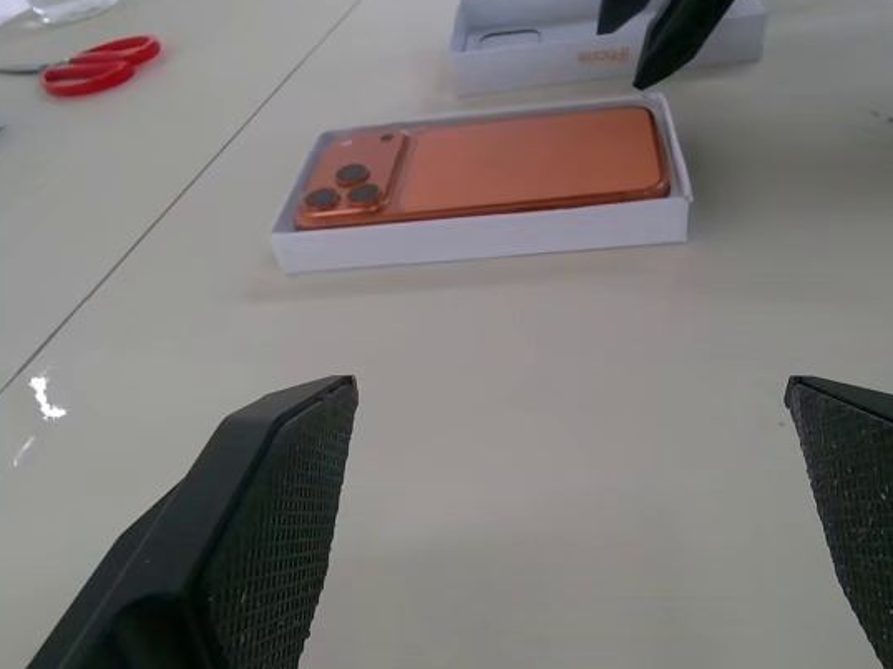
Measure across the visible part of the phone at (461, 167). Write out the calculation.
Actual size: about 15.8 cm
Edges: (307, 181), (663, 151)
Size in the image = sqrt((663 - 307)^2 + (181 - 151)^2) = 357 px
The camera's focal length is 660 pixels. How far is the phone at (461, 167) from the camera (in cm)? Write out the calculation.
Distance from the camera = focal length * actual size / size in the image = 660 * 15.8 / 357 = 29.2 cm
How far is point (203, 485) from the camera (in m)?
0.066
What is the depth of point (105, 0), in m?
0.632
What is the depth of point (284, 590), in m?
0.072
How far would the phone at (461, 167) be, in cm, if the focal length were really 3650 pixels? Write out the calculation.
Distance from the camera = focal length * actual size / size in the image = 3650 * 15.8 / 357 = 161.5 cm
